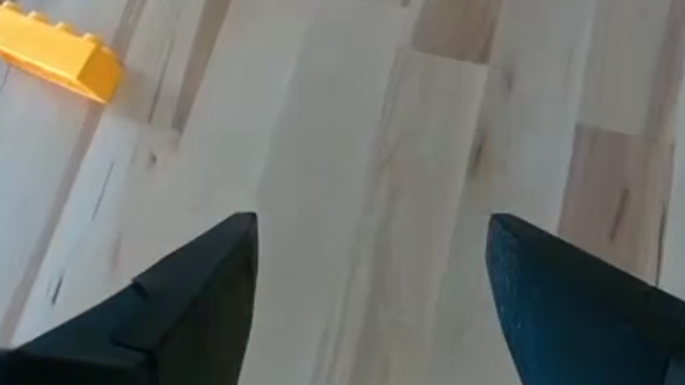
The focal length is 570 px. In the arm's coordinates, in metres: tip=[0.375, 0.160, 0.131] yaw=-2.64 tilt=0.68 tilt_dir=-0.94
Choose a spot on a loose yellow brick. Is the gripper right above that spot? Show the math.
Loose yellow brick: at (46, 53)
Where the gripper would land: (390, 294)
Gap right in the image ≈ -0.154 m
Gap up in the image ≈ 0.106 m
Image right, in the arm's axes = (cos(yaw), sin(yaw)) = (cos(-2.64), sin(-2.64)) = (-0.877, -0.481)
Image up, in the arm's axes = (-sin(yaw), cos(yaw)) = (0.481, -0.877)
Move = gap right · image right + gap up · image up = -0.154 · (-0.877, -0.481) + 0.106 · (0.481, -0.877) = (0.186, -0.019) m
Goal = tip + move = (0.375, 0.160) + (0.186, -0.019) = (0.561, 0.141) m
Length of the move = √(0.186² + (-0.019)²) = 0.187 m
Lined up (within 0.02 m)? 0.187 ≥ 0.02, so no
